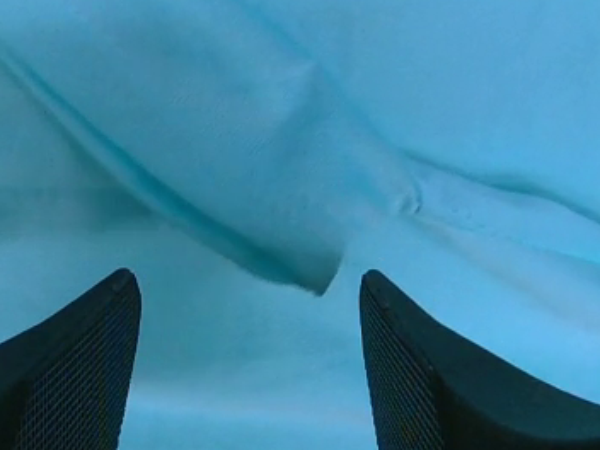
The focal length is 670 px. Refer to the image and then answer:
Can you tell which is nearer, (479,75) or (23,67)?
(23,67)

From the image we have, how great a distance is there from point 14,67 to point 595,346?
0.213 metres

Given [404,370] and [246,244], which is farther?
[246,244]

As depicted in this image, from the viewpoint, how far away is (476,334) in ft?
0.743

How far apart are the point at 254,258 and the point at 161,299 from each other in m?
0.029

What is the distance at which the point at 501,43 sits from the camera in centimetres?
18.3

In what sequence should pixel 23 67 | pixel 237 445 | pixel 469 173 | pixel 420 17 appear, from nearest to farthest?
pixel 23 67, pixel 420 17, pixel 469 173, pixel 237 445

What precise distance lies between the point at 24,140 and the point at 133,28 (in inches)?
1.50

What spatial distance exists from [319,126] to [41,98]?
71 millimetres

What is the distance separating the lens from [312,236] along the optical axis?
0.192 m

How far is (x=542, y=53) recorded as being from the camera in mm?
187

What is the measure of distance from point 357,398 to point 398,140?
9.0 centimetres

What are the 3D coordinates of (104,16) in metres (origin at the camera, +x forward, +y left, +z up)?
(0.151, 0.045, 0.049)

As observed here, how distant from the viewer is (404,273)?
0.207 m

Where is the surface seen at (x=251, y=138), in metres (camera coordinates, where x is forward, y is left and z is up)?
(0.174, 0.013, 0.023)

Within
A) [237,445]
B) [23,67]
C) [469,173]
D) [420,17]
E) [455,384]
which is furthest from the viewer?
[237,445]

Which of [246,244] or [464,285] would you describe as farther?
[464,285]

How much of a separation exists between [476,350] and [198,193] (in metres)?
0.098

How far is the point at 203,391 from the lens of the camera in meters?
0.206

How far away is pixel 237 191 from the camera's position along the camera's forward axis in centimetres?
17.9

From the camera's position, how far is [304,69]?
170 millimetres

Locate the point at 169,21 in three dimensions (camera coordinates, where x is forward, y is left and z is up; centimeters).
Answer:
(15.6, 3.1, 4.9)

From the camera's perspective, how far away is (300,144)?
17.9cm
